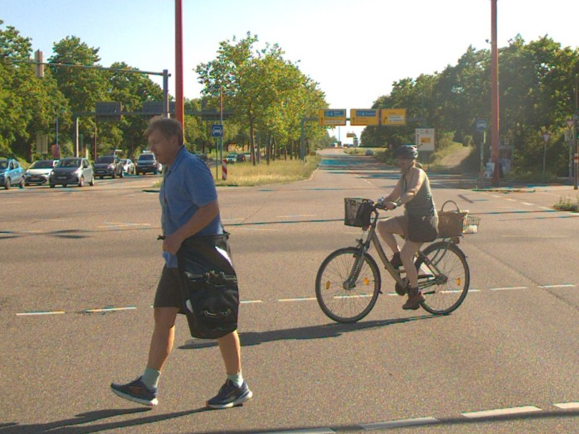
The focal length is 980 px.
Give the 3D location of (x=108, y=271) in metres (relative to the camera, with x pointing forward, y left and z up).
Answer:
(13.42, 2.45, -0.70)

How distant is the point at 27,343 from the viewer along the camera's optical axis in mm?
8527

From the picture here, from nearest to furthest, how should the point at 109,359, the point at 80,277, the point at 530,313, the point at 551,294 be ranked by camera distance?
the point at 109,359 → the point at 530,313 → the point at 551,294 → the point at 80,277

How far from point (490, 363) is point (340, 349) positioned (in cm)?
127

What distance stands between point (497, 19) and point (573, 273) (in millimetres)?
42952

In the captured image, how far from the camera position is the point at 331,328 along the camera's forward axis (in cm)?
919

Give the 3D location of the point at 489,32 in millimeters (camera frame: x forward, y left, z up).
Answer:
(54200, -11257, 9868)

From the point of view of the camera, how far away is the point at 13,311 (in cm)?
1028

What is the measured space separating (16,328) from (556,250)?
10.1m

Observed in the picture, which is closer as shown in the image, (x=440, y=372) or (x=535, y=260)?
(x=440, y=372)

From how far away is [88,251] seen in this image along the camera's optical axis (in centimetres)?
1627

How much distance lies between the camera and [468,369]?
741 cm

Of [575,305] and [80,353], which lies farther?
[575,305]

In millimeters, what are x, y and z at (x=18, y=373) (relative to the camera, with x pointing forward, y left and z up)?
(7350, 1984, -1085)

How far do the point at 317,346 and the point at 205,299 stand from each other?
2550mm

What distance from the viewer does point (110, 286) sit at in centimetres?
1207

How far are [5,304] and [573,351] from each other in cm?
602

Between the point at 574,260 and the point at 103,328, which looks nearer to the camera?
the point at 103,328

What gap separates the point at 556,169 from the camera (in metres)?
71.9

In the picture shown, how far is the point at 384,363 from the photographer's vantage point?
24.9ft

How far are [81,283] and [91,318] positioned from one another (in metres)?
2.38

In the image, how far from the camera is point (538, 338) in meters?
8.66

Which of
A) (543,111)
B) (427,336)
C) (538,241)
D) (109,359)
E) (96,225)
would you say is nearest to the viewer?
(109,359)
